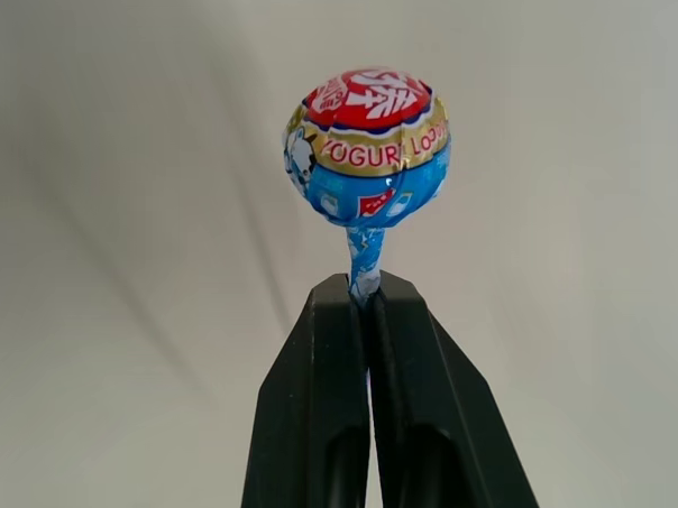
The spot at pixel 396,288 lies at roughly eight centimetres from the camera.
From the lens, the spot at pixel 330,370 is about seven centimetres away.
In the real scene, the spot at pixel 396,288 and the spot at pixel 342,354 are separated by two centimetres, point to point.
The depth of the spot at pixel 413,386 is six centimetres.
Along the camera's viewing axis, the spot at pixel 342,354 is seven centimetres out.
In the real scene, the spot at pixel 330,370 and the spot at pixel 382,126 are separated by four centimetres, point to point.
